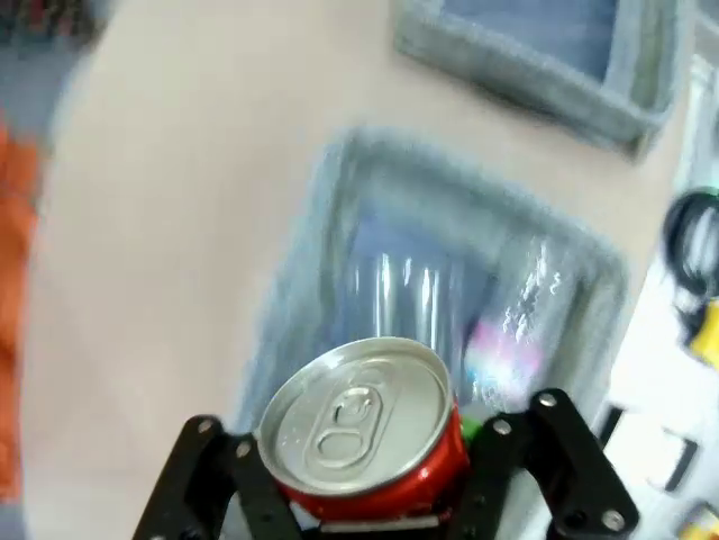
Looking at this photo, what's the depth of point (619, 29)? Measure in inches. Answer in JSON.
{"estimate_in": 11.4}
Please tell me the depth of the crushed shiny red can seen at (357, 420) as seen from the camera. Measure in inches. Answer in JSON.
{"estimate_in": 3.8}
At what distance from the camera does point (32, 173) appear? Measure in inches. Answer in JSON.
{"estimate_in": 17.8}
Quick one: depth of point (216, 361)? Measure in inches. Answer in JSON.
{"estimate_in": 13.5}
Judge whether point (642, 161) lies more than 5 inches away from the camera. Answer in JSON.
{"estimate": true}
